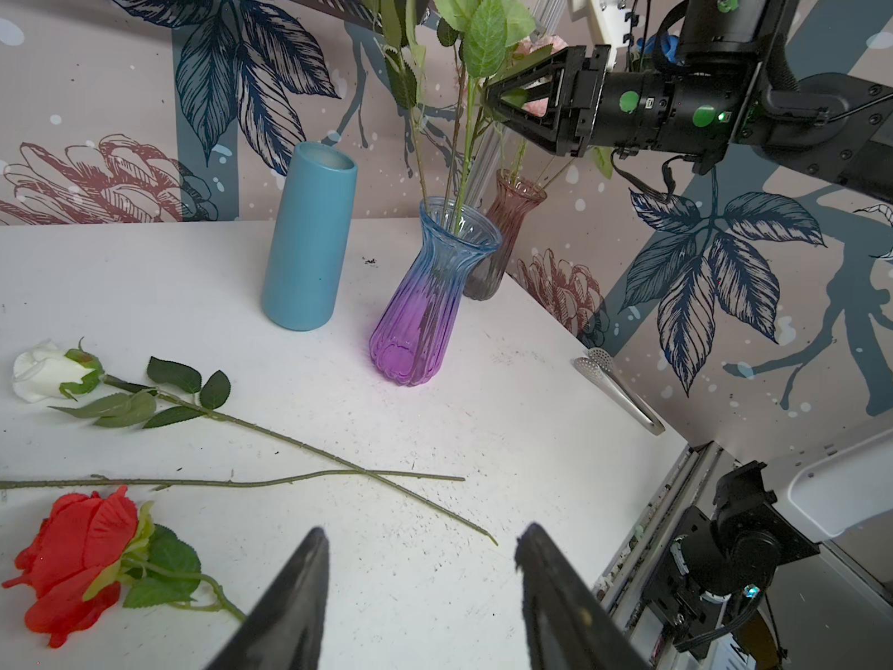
What's your best estimate of how long the plain blue vase is? Answer in a sentence. -> At its longest, the plain blue vase measures roughly 0.221 meters.
Judging by the image, how wide do you think the plain blue vase is? Answer in a sentence. -> The plain blue vase has a width of 0.085 meters.
which is nearer, the red rose at pixel (89, 529) or the plain blue vase
Answer in a sentence. -> Checking the red rose at pixel (89, 529) against the plain blue vase, the one with less depth is the red rose.
